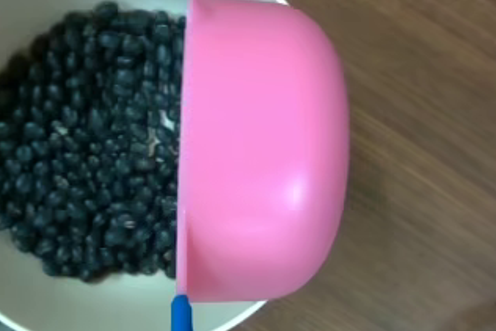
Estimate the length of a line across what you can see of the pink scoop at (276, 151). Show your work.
Real size: about 3.7 cm
Opposite edges: (179, 147), (347, 155)
Size in the image = sqrt((347 - 179)^2 + (155 - 147)^2) = 168 px
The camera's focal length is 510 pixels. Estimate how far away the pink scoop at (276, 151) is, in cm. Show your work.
Depth = focal length * real size / size in the image = 510 * 3.7 / 168 = 11.2 cm
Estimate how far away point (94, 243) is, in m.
0.244
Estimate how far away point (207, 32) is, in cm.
11.0
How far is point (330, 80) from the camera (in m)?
0.112
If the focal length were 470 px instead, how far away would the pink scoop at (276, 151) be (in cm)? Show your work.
Depth = focal length * real size / size in the image = 470 * 3.7 / 168 = 10.4 cm
